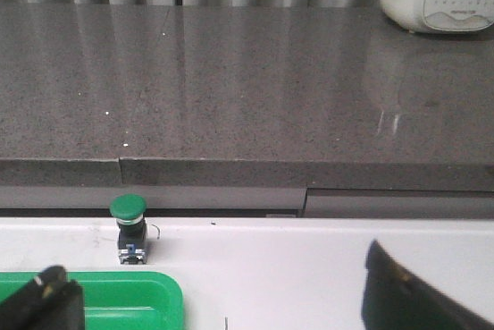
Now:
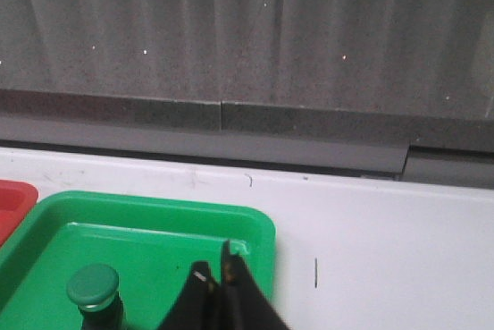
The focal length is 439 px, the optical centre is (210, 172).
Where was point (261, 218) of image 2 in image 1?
[168, 283]
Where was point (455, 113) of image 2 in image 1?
[344, 156]
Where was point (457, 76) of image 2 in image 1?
[346, 113]
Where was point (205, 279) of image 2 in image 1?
on the gripper
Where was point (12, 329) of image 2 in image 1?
out of view
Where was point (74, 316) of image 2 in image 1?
out of view
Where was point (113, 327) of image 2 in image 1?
out of view
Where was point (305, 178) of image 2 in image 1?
[213, 223]
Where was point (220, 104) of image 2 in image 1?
[118, 160]
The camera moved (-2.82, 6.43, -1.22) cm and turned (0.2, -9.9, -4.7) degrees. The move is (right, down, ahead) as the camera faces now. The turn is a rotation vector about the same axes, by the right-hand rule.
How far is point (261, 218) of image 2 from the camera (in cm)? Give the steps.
Match in image 1: (168, 283)
Lens distortion: small
Without the rotation = (168, 283) rotated by (-0.2, 9.9, 4.7) degrees = (235, 284)
Parallax in y = 284 - 218 = 66 px
Pixels from centre = 284 - 172 = 112 px
Depth = (focal length · move down - pixels from centre · move ahead) / parallax = (439 · 6.43 - 112 · (-1.22)) / 66 = (2822.77 - (-136.64)) / 66 = 2959.41 / 66 = 44.8 cm
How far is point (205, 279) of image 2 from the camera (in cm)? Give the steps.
Match in image 1: it moves with the camera, so can't triangulate
Estimated depth ≈ 9.9 cm
